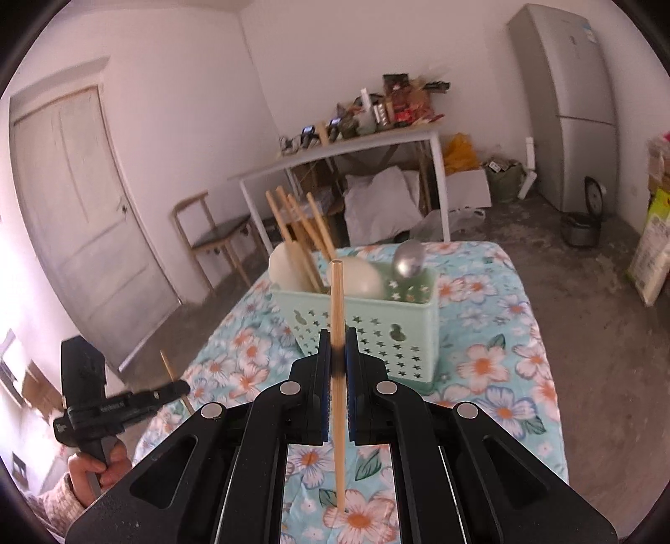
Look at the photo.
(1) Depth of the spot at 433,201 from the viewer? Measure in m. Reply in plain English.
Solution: Around 1.75 metres.
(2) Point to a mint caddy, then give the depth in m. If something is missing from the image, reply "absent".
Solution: 377,322, 0.24 metres
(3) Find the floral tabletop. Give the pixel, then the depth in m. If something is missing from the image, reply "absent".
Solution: 481,364, 0.26 metres
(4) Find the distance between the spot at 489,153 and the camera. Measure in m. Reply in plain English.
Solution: Looks like 1.73 metres.
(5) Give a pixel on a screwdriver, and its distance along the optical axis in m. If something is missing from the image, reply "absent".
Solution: absent
